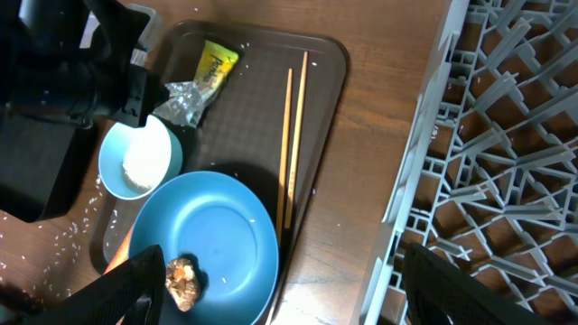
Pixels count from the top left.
Give me the range from the camera to pixel [208, 197].
a) 0.395 metres
b) 0.213 metres
c) 0.115 metres
d) 0.062 metres
Answer: a) 0.395 metres
How far into the scene is pixel [92, 268], counting from the camera?
a) 0.441 metres
b) 0.682 metres
Answer: a) 0.441 metres
What is the depth value of pixel [225, 266]?
a) 0.177 metres
b) 0.082 metres
c) 0.382 metres
Answer: c) 0.382 metres
Does pixel [207, 65] sit beyond the 1 metre mark from the camera?
a) Yes
b) No
Answer: b) No
Any idea how far pixel [208, 197] is from pixel [59, 42]?
a) 0.231 metres
b) 0.137 metres
Answer: a) 0.231 metres
Which has more distance from the camera: pixel [396, 299] or pixel [59, 42]?
a) pixel [396, 299]
b) pixel [59, 42]
Answer: a) pixel [396, 299]
What distance separates pixel [179, 192] from the camera?
a) 1.110 metres
b) 0.385 metres
c) 0.654 metres
d) 0.227 metres
Answer: b) 0.385 metres
